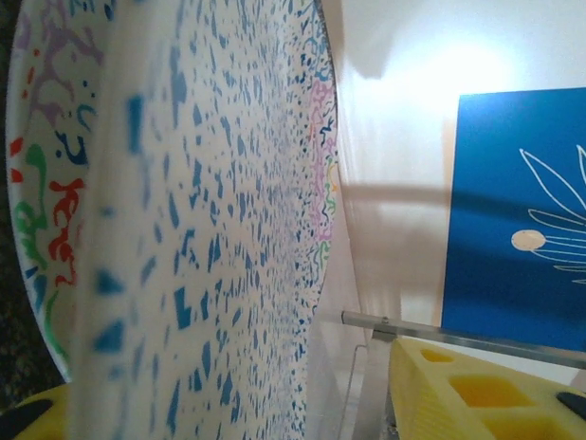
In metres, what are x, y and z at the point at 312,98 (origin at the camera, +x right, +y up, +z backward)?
(0.014, 0.085, -0.259)

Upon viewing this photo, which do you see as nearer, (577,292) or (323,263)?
(323,263)

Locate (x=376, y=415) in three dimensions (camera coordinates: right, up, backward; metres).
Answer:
(0.093, -0.218, -0.412)

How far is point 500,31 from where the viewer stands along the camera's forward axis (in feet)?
0.977

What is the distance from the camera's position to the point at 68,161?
0.306 feet

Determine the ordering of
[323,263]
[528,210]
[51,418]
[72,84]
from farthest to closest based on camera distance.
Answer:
[528,210], [323,263], [72,84], [51,418]

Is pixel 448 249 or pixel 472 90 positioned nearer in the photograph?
pixel 472 90

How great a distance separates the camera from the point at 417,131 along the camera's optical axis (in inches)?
15.00

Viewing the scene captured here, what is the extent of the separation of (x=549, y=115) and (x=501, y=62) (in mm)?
69

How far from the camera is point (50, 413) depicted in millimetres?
61

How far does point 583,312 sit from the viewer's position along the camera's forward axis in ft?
1.599

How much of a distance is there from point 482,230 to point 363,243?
5.96 inches

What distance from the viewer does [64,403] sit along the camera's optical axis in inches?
2.52

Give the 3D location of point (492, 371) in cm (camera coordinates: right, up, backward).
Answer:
(3.9, -2.9, -7.1)

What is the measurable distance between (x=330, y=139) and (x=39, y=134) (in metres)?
0.229

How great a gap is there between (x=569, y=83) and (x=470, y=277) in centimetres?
27.8

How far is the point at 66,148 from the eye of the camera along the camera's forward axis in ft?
0.303

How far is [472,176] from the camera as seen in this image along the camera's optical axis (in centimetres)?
39.8

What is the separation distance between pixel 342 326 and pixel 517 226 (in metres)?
0.248

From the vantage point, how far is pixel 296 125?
237 millimetres

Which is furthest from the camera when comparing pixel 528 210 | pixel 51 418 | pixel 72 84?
pixel 528 210

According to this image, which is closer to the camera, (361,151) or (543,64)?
(543,64)

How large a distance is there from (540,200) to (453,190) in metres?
0.087
